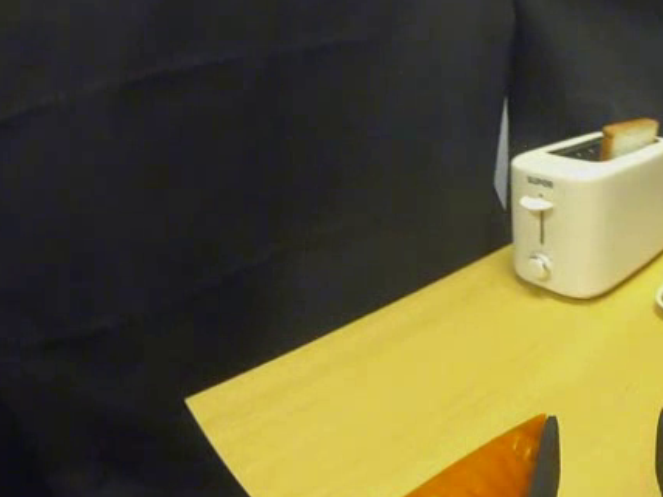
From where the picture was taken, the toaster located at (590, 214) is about 42.2 centimetres away.
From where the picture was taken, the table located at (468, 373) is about 41.0 centimetres away.
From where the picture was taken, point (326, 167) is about 78.7 centimetres away.
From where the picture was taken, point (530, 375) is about 38.8 centimetres away.
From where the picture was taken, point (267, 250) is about 78.2 centimetres away.
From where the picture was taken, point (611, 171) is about 41.1 centimetres away.
